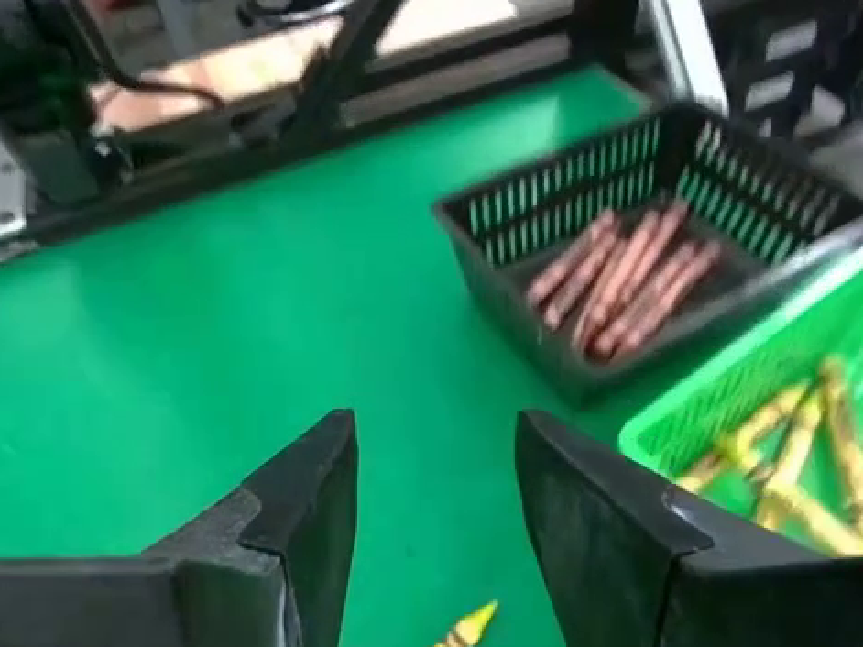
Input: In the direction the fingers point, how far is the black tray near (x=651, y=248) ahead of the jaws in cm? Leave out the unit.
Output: 19.8
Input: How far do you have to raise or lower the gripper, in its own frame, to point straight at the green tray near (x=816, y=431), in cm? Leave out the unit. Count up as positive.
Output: -6.1
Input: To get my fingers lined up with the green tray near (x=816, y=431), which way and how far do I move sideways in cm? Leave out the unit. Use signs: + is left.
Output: -16.5
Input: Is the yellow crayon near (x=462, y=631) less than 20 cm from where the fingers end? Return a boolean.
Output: True
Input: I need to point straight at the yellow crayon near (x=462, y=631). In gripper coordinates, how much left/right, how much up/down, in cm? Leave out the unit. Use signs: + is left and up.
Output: -1.9, -11.5
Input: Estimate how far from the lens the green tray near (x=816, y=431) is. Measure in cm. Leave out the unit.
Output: 23.6
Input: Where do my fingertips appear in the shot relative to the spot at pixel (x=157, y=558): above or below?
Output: Above
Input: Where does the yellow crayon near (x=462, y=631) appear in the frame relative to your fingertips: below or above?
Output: Below
